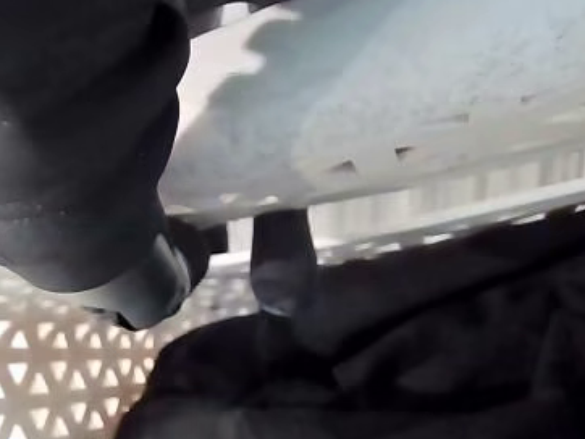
Question: Which is nearest the camera out of the spot at pixel x=58, y=393 and the spot at pixel x=404, y=31?
Answer: the spot at pixel x=404, y=31

Question: Find the depth of the spot at pixel x=314, y=102.
Answer: 84 mm

Question: how far the spot at pixel x=412, y=144 from the spot at pixel x=370, y=344
Answer: 118 mm

Question: which one is more distant the spot at pixel x=412, y=144 or the spot at pixel x=370, y=344
Answer: the spot at pixel x=370, y=344

Question: How far away does the spot at pixel x=572, y=62 sit from the point where this was shot?
Answer: 79 mm

